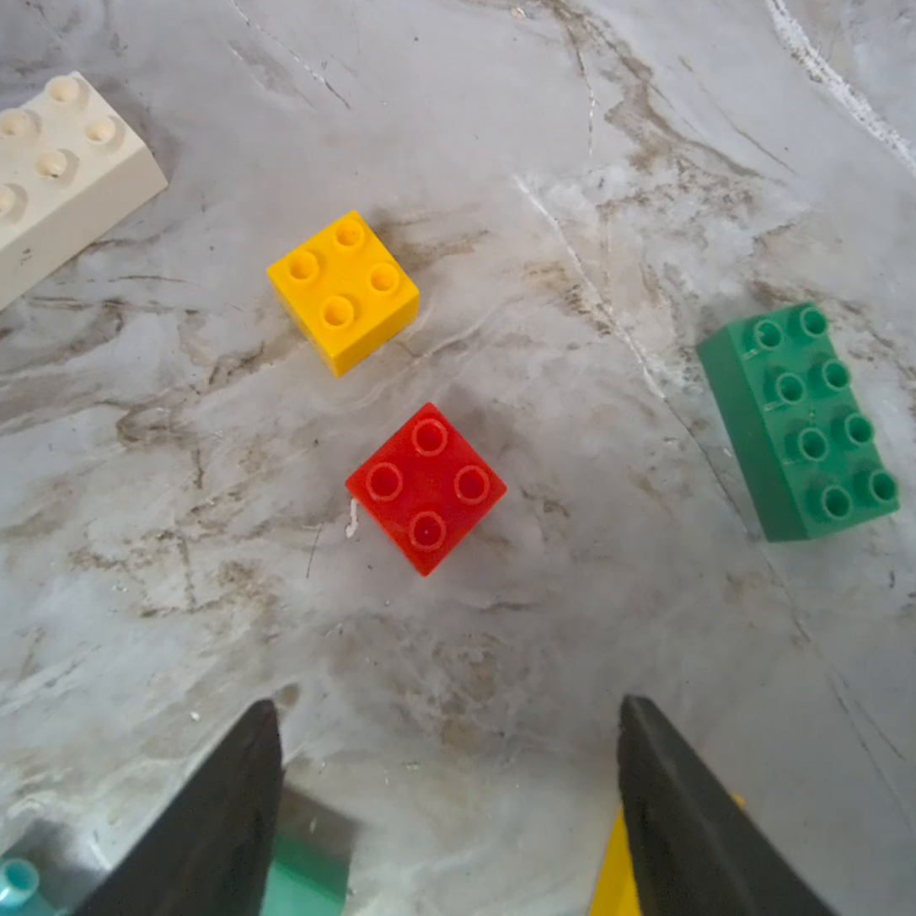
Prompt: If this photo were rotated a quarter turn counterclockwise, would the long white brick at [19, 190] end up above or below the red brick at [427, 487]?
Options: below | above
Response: below

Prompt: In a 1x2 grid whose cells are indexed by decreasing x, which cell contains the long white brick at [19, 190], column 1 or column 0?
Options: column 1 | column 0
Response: column 1

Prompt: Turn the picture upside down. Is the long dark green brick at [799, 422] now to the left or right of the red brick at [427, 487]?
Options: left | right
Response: left

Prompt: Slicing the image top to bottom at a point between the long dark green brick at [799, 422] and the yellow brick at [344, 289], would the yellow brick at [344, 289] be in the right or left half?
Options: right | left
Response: left

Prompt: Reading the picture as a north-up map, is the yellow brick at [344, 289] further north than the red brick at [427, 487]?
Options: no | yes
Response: yes

